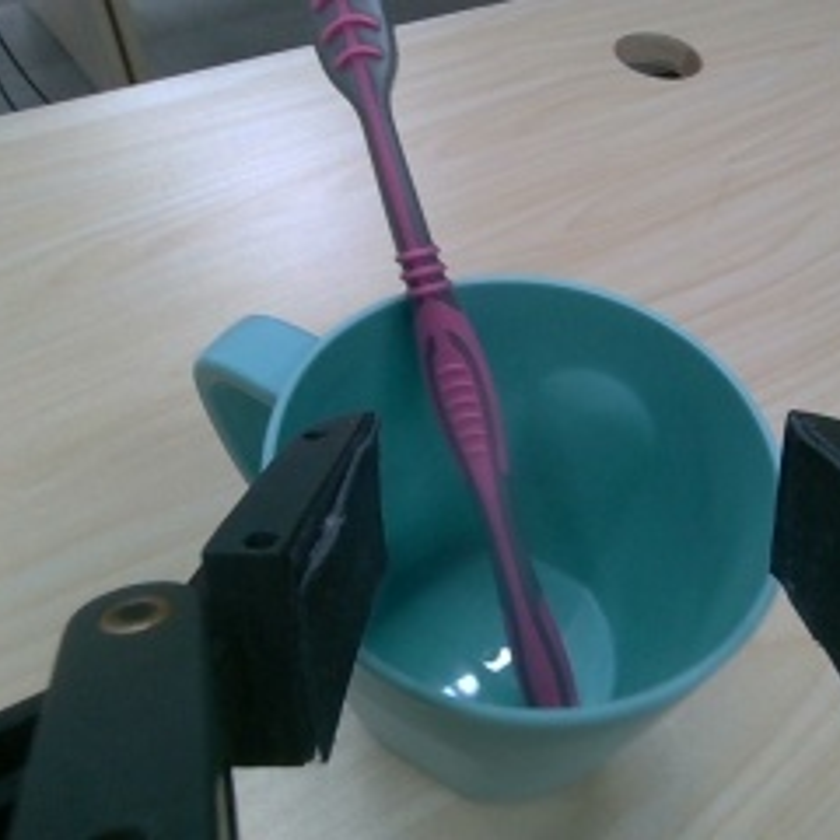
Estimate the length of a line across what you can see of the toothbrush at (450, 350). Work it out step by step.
Real span: about 1.2 cm
Endpoints: (420, 360), (476, 342)
Apparent span = sqrt((476 - 420)^2 + (360 - 342)^2) = 59 px
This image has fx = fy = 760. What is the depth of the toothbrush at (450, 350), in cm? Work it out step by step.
Distance = focal length * real span / apparent span = 760 * 1.2 / 59 = 15.5 cm
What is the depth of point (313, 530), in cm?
7.5
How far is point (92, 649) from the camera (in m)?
0.063
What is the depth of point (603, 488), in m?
0.187
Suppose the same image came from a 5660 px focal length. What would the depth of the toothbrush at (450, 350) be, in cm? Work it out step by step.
Distance = focal length * real span / apparent span = 5660 * 1.2 / 59 = 115.1 cm
